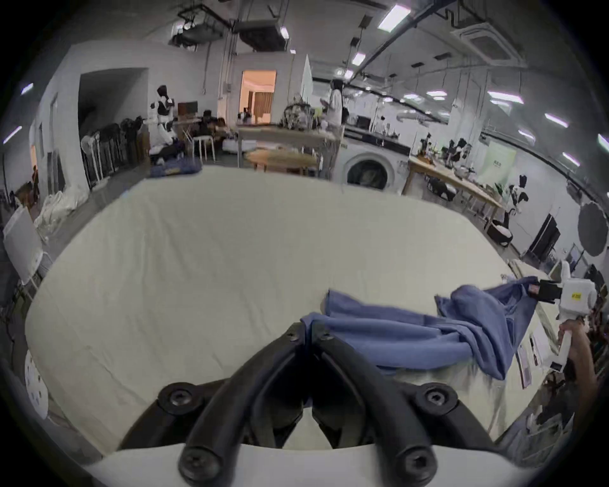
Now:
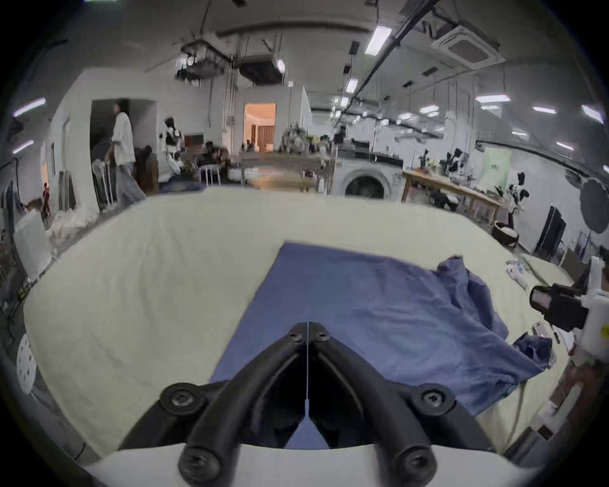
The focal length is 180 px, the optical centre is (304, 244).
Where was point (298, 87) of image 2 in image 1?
[301, 55]
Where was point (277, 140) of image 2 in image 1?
[276, 111]
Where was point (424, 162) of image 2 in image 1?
[425, 146]
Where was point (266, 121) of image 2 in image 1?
[265, 88]
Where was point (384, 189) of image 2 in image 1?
[387, 175]
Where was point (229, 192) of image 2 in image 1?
[227, 175]
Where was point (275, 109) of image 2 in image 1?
[275, 77]
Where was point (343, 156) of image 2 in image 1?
[349, 138]
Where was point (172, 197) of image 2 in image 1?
[166, 182]
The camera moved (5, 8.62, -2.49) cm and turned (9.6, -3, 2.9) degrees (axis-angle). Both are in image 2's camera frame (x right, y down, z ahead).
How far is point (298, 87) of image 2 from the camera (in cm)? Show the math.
Same point in image 1: (301, 55)
Lens distortion: too large to triangulate
Depth by eye ≈ 449.6 cm
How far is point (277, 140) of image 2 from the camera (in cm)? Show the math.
Same point in image 1: (276, 111)
Lens distortion: too large to triangulate
Depth by eye ≈ 546.1 cm
